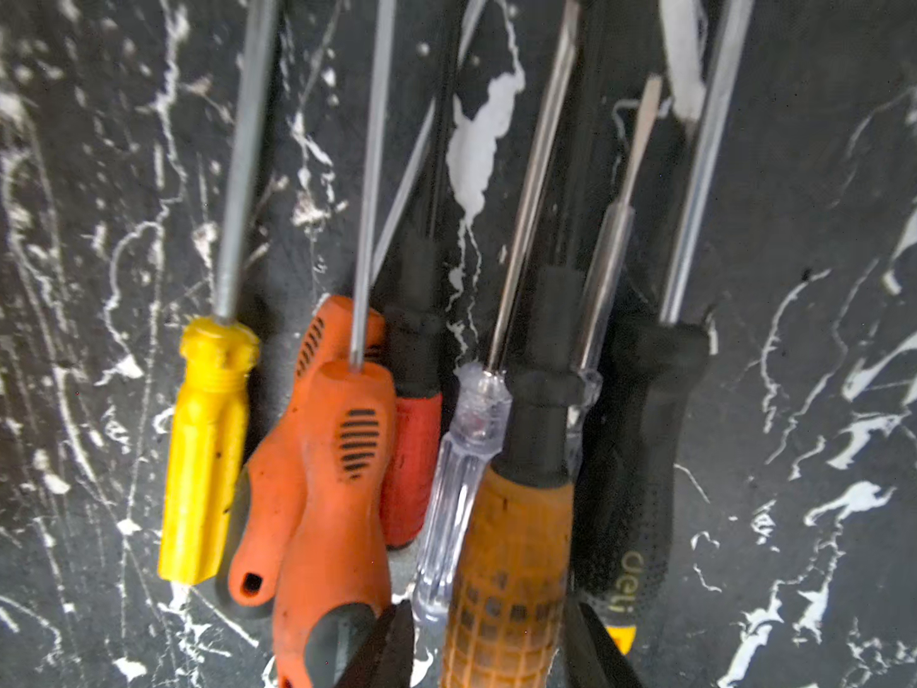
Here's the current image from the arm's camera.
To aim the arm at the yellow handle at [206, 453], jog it 70 mm to the left and 27 mm up.
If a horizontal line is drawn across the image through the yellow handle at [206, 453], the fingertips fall below it.
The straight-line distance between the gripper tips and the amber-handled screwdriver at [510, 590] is 12 mm.
